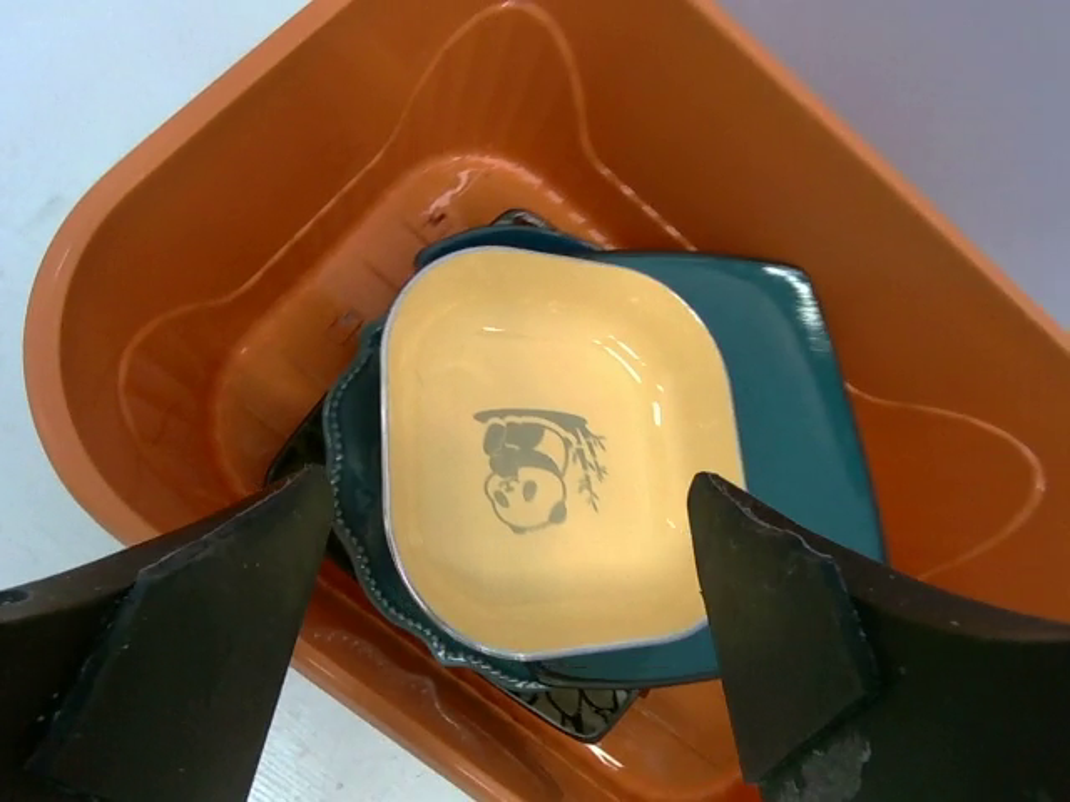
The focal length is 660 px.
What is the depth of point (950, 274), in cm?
27.7
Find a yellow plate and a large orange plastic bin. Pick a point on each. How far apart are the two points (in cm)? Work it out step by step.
Yellow plate: at (559, 396), depth ≈ 24.5 cm
Large orange plastic bin: at (209, 284), depth ≈ 25.1 cm
Offset in the image plane ≈ 14.2 cm
Depth offset = 25.1 − 24.5 = 0.6 cm
Distance = √(offset in the image plane² + depth offset²) = √(14.2² + 0.6²) = 14.2 cm
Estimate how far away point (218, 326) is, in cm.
28.1
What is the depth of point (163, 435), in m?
0.240
